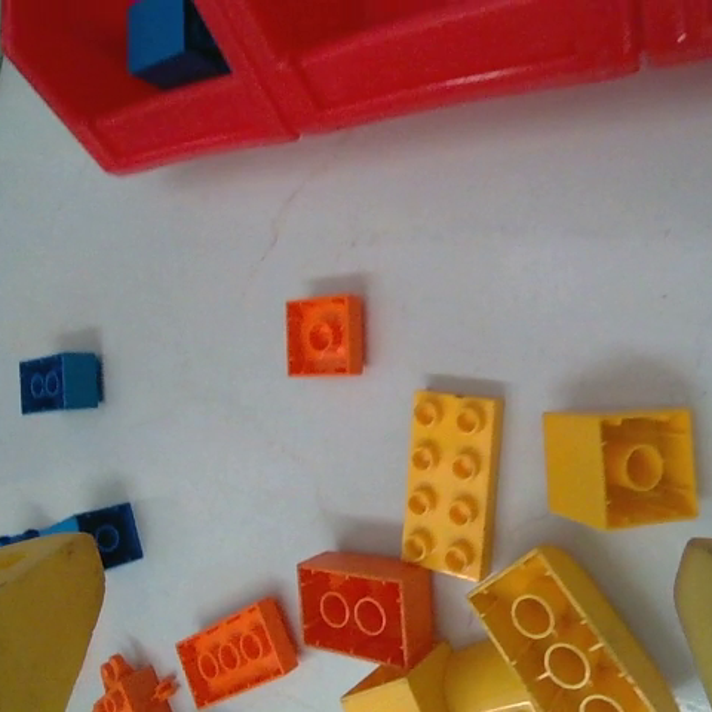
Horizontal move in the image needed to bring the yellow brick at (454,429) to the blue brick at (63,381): left.
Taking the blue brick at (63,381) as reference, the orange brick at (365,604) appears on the right side in the photo.
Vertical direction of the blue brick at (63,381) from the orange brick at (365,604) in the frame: up
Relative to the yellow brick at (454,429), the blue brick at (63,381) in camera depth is farther.
